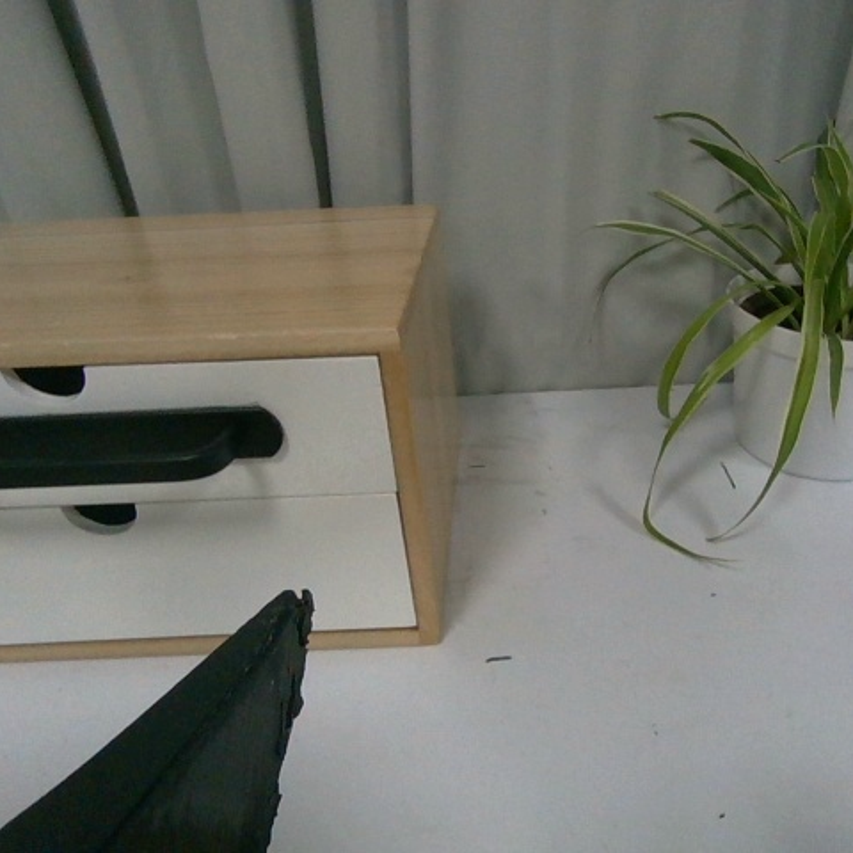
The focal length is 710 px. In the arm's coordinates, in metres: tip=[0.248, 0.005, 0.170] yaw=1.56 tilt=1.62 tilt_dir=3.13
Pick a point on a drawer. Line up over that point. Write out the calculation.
Drawer: at (322, 400)
Going straight down, the gripper lands: below the picture
Offset right in the picture ≈ -0.102 m
Offset up in the picture ≈ 0.236 m
Picture right, in the arm's axes = (cos(yaw), sin(yaw)) = (cos(1.56), sin(1.56)) = (0.011, 1.000)
Picture up, in the arm's axes = (-sin(yaw), cos(yaw)) = (-1.000, 0.011)
Move = offset right × picture right + offset up × picture up = -0.102 × (0.011, 1.000) + 0.236 × (-1.000, 0.011) = (-0.237, -0.099) m
Target = tip + move = (0.248, 0.005) + (-0.237, -0.099) = (0.011, -0.094) m
Distance to move = √((-0.237)² + (-0.099)²) = 0.257 m
Lined up before the move (within 0.02 m)? 0.257 ≥ 0.02, so no
